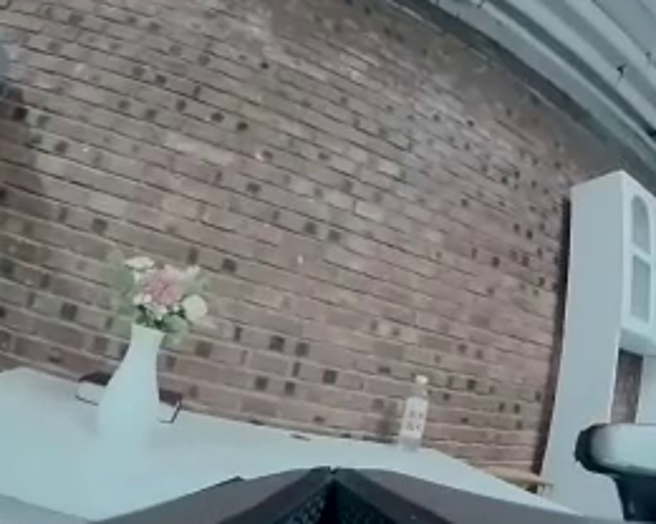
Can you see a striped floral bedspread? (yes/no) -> no
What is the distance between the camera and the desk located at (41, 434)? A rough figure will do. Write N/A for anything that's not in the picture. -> approximately 486 mm
